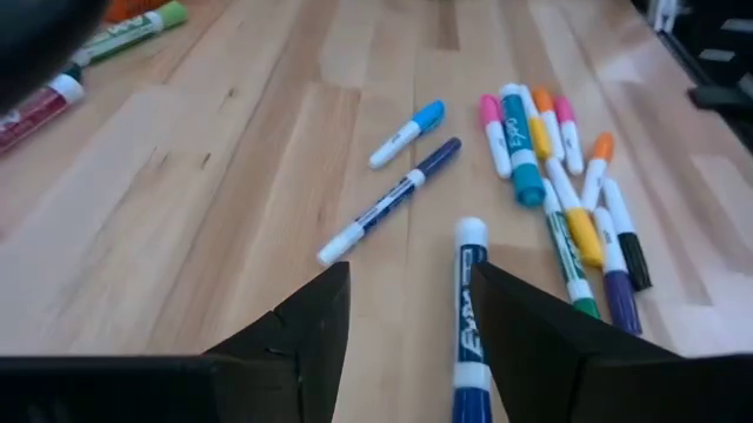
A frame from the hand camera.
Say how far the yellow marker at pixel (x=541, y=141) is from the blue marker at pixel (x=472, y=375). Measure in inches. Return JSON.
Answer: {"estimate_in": 7.2}
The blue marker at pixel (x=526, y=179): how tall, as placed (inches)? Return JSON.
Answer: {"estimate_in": 0.7}
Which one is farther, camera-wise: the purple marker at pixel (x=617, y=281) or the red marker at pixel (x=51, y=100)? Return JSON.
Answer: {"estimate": "red marker"}
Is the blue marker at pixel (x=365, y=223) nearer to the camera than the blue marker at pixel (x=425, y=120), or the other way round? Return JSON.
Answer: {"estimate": "blue marker at pixel (x=365, y=223)"}
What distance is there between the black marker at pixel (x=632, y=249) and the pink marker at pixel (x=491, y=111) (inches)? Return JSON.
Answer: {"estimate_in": 5.5}
